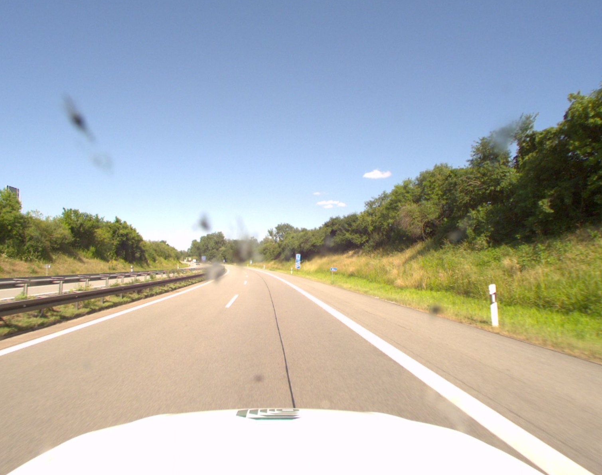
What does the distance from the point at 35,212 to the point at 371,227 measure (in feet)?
127

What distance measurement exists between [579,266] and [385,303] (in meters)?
5.91

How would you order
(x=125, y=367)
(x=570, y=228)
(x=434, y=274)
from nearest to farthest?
(x=125, y=367), (x=570, y=228), (x=434, y=274)

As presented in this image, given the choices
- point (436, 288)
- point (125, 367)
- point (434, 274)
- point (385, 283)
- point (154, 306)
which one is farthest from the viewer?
point (385, 283)

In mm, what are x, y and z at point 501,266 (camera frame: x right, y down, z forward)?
(8080, 1248, 16764)

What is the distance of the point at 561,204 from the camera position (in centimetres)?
1854

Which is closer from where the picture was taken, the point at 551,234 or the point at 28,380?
the point at 28,380

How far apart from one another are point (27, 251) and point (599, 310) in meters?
45.7

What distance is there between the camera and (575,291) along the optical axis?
12.2 metres

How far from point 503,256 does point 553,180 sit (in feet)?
12.6

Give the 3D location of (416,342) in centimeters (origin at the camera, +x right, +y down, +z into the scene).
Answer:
(212, 197, 741)

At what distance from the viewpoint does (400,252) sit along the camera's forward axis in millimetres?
32025

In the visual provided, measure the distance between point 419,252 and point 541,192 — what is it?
10.4m

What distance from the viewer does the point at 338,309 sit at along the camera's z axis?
42.4 ft

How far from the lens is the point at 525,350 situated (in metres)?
6.84

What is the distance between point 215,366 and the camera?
5.69m

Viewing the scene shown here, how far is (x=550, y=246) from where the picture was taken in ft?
56.3

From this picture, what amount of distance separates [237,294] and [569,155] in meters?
16.5

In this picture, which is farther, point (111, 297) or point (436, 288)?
point (436, 288)

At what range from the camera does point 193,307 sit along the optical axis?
1418 centimetres

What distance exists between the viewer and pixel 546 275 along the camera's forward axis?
13874 millimetres

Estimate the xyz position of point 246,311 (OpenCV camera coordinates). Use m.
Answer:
(-1.90, 2.48, 12.74)

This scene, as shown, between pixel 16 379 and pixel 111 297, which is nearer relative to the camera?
pixel 16 379
